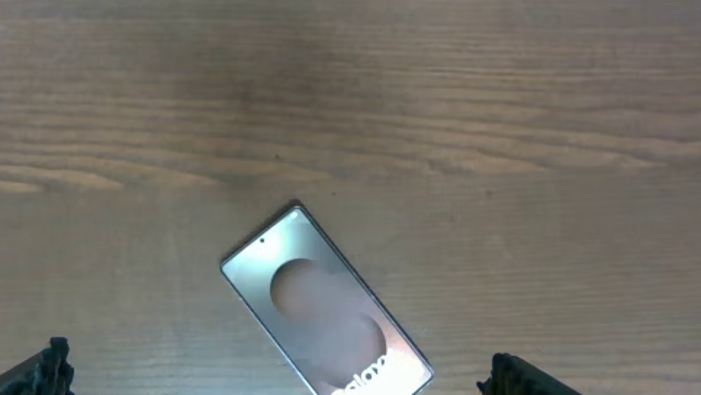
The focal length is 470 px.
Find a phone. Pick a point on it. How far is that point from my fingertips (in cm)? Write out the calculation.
Where the fingertips would meet: pixel (287, 380), depth ~ 9.5 cm
Phone: pixel (354, 357), depth ~ 34.5 cm
Ahead = object depth - fingertip depth = 34.5 - 9.5 = 25.0 cm
Right of the fingertips ~ 4.7 cm
Down from the fingertips ~ 7.2 cm
Straight-line distance = sqrt(ahead**2 + right**2 + down**2) = sqrt(25.0**2 + 4.7**2 + 7.2**2) = 26.4 cm
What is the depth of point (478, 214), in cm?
37.8
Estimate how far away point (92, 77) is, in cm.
37.5
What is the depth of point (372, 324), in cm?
34.8
